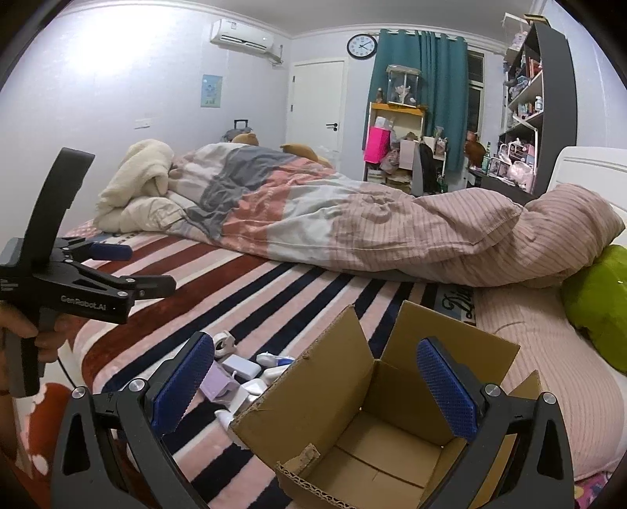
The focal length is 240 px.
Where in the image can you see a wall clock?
(362, 46)

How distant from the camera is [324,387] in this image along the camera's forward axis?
0.554 ft

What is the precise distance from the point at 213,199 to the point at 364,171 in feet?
7.937

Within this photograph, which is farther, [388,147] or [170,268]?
[388,147]

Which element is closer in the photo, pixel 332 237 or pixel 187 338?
pixel 187 338

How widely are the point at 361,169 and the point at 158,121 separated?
2.448 m

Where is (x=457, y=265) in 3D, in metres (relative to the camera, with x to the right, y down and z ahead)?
(0.309, -0.004, 0.450)

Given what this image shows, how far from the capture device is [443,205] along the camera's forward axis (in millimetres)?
464

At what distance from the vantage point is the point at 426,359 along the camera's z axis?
10.1 cm

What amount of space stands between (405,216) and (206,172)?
65.1 cm

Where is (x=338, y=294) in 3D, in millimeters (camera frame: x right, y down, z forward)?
(55, 57, 506)

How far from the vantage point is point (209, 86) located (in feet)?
6.318

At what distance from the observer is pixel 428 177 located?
1.722 m

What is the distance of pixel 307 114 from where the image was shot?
2.929 m

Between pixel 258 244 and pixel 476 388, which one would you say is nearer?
pixel 476 388

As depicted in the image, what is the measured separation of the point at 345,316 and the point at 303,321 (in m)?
0.235

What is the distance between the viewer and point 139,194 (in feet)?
2.181

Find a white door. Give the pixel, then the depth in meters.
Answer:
(317, 105), 2.796 meters

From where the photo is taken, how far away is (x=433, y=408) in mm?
202
